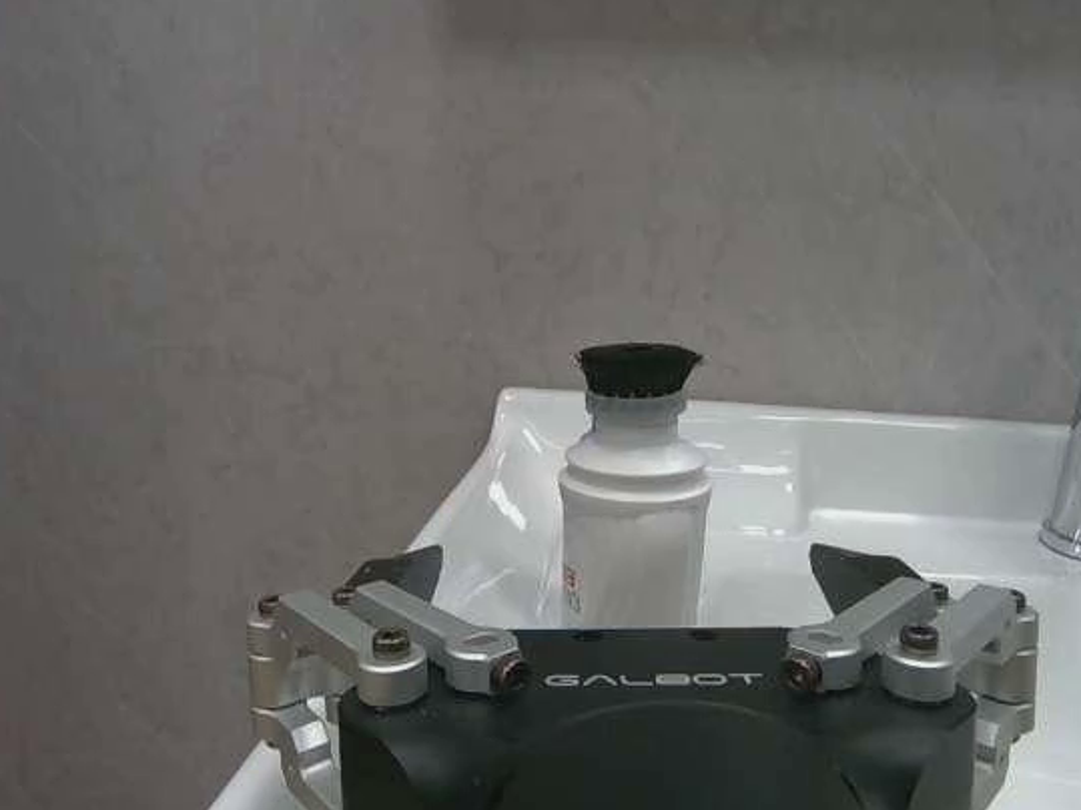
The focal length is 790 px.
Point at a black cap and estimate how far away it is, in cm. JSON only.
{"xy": [626, 369], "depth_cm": 19.7}
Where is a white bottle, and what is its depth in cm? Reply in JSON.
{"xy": [634, 480], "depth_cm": 19.4}
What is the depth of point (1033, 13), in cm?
52.7
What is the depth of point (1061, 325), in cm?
56.0
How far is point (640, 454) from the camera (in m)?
0.20
